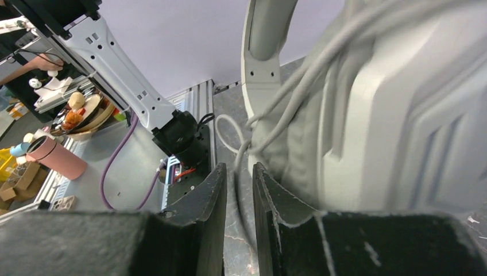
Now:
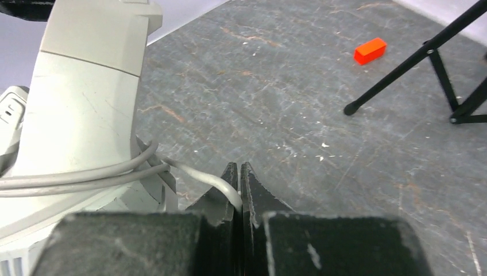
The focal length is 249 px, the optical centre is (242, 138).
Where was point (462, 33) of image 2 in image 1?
out of view
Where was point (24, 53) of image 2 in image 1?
[175, 67]
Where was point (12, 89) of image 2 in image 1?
moved
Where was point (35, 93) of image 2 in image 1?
moved
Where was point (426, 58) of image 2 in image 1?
out of view
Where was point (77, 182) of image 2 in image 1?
moved
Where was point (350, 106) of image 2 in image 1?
out of view
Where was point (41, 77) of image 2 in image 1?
moved
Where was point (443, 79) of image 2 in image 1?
out of view
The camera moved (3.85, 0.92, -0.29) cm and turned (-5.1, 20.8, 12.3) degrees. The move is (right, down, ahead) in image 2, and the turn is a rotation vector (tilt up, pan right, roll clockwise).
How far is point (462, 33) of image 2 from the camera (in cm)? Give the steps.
Match in image 1: out of view, so can't triangulate
Depth by eye ≈ 46.6 cm
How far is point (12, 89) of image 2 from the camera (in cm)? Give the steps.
Match in image 1: it moved, so can't triangulate
Depth by eye ≈ 10.7 cm
